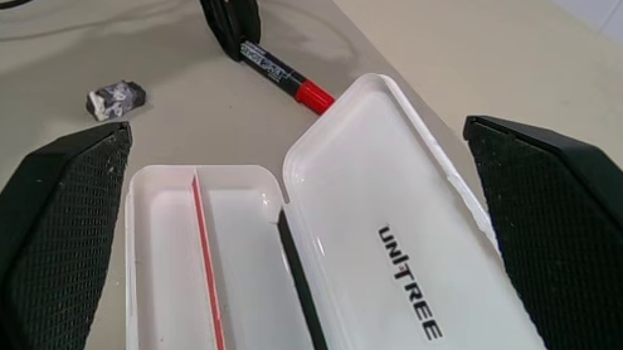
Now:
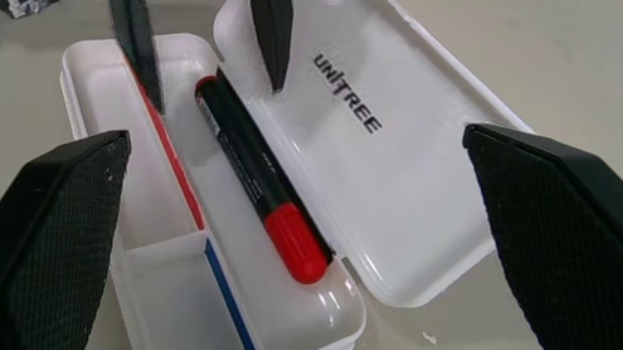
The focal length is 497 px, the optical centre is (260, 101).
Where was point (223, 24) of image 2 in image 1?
[295, 159]
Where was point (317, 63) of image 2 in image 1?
[382, 236]
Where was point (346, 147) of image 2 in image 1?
[399, 343]
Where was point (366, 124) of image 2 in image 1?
[426, 326]
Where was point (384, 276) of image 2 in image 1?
out of view
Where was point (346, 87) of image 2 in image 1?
[409, 274]
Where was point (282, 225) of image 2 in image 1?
out of view
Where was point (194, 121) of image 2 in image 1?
[246, 265]
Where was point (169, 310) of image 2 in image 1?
out of view
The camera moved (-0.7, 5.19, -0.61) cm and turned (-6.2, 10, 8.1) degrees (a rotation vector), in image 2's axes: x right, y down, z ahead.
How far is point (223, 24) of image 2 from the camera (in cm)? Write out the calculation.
Match in image 1: (295, 159)
Lens distortion: small
Without the rotation = (295, 159) rotated by (6.2, -10, -8.1) degrees = (212, 106)
Disparity in y = 106 - 24 = 82 px
Pixels from centre = 106 - 101 = 5 px
Depth = (focal length * move down - pixels from centre * move ahead) / disparity = (497 * 5.19 - 5 * (-0.61)) / 82 = (2579.43 - (-3.05)) / 82 = 2582.48 / 82 = 31.5 cm
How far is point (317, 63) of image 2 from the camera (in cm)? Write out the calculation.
Match in image 1: (382, 236)
Lens distortion: small
Without the rotation = (382, 236) rotated by (6.2, -10, -8.1) degrees = (305, 165)
Disparity in y = 165 - 63 = 102 px
Pixels from centre = 165 - 101 = 64 px
Depth = (focal length * move down - pixels from centre * move ahead) / disparity = (497 * 5.19 - 64 * (-0.61)) / 102 = (2579.43 - (-39.04)) / 102 = 2618.47 / 102 = 25.7 cm
